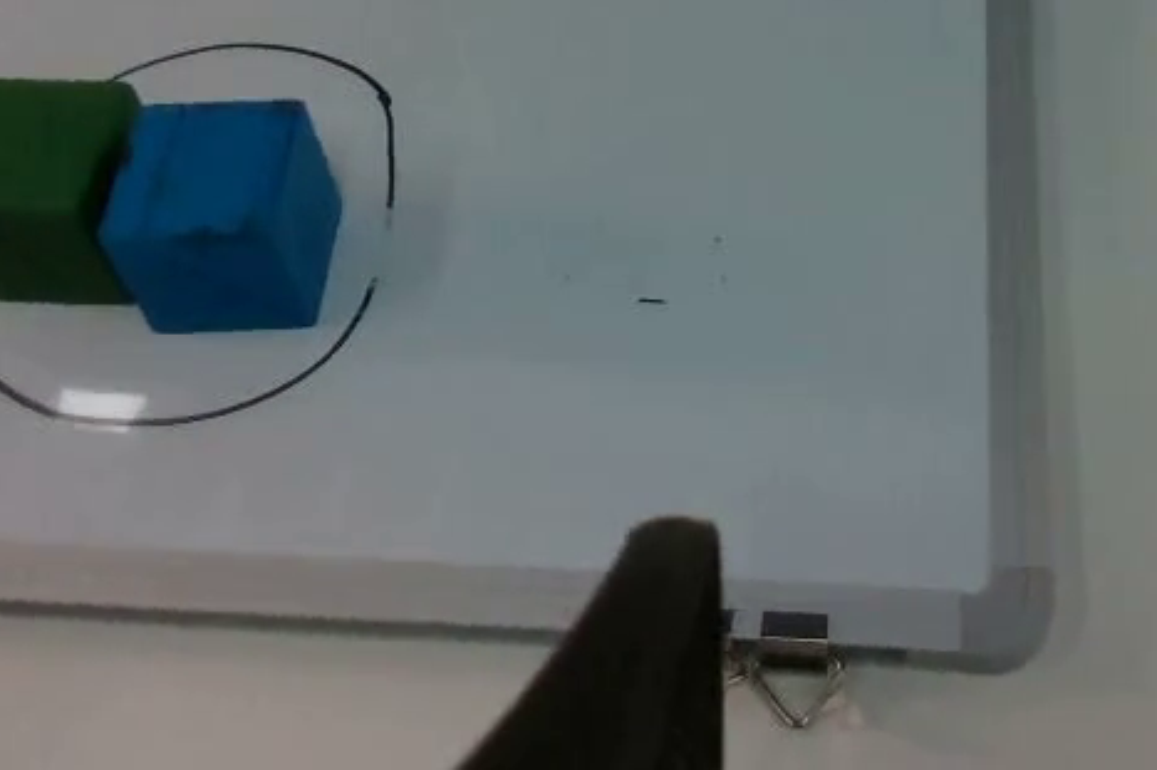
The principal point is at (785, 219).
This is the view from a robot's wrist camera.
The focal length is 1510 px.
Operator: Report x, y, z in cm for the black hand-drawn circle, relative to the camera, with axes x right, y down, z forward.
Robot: [-18.4, 5.9, 43.8]
